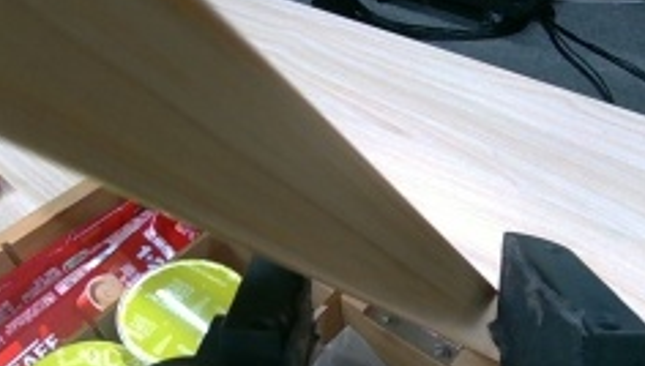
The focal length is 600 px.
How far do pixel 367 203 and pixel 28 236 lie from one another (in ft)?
0.813

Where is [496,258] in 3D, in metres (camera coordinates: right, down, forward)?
(0.099, 0.043, 0.331)

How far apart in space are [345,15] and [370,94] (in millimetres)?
1399

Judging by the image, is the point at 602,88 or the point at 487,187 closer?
the point at 487,187

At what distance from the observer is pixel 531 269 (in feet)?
0.286

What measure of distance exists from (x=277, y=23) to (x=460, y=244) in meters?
0.327

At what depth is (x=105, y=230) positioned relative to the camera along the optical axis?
0.910ft

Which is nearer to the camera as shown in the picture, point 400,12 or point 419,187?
point 419,187

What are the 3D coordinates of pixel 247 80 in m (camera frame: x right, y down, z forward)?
(-0.006, -0.009, 0.053)

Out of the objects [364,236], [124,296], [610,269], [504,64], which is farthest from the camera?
[504,64]

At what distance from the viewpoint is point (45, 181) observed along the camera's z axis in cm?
43.0

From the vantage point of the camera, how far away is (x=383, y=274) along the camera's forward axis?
79 millimetres

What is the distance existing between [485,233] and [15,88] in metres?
0.328

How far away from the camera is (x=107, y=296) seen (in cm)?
23.9

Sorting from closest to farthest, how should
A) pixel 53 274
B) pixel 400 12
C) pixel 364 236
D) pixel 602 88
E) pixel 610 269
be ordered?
1. pixel 364 236
2. pixel 53 274
3. pixel 610 269
4. pixel 602 88
5. pixel 400 12

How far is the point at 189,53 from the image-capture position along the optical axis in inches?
1.90

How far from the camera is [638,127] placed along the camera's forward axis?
1.340 feet

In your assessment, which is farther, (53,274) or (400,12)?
(400,12)

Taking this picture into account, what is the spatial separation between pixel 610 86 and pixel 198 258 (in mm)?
1554

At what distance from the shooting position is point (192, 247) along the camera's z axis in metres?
0.257

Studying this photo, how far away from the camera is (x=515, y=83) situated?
0.464 metres

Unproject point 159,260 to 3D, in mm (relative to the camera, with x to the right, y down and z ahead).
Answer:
(-68, 33, 251)
